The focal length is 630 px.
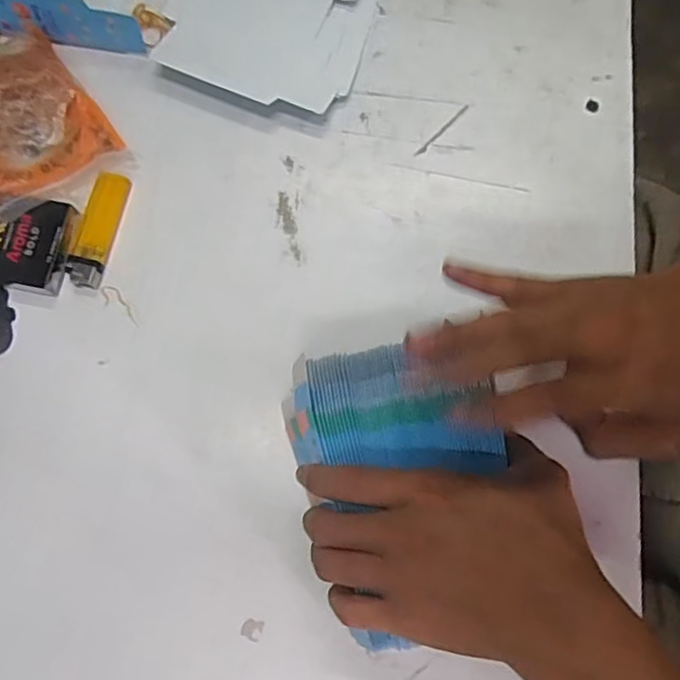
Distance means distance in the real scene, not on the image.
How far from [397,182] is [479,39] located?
0.12 meters

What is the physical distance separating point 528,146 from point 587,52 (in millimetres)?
83

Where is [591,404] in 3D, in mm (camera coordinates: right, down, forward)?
(112, 29, 281)

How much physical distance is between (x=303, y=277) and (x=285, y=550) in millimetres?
178

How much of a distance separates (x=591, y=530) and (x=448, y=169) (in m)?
0.25

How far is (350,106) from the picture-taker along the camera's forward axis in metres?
0.45

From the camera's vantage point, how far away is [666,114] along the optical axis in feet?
3.87

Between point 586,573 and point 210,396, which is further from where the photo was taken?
point 210,396

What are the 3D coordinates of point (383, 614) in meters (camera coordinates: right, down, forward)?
(0.021, 0.136, 0.306)

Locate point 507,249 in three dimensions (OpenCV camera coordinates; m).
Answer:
(0.110, -0.060, 0.420)

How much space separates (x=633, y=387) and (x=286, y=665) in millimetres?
256

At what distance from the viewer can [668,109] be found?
121.7 cm

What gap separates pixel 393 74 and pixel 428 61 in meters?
0.03

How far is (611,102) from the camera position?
0.44m

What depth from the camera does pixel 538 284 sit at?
314 millimetres

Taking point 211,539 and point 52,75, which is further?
point 52,75

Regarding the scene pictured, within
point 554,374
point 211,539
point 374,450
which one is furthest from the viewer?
point 211,539

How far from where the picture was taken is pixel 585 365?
27.9 cm

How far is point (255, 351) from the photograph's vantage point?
41.8 centimetres

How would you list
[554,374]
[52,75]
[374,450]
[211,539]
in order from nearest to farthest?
[554,374], [374,450], [211,539], [52,75]

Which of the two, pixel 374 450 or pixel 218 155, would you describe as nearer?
pixel 374 450

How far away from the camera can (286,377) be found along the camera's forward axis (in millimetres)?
411

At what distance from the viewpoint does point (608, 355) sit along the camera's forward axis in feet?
0.92
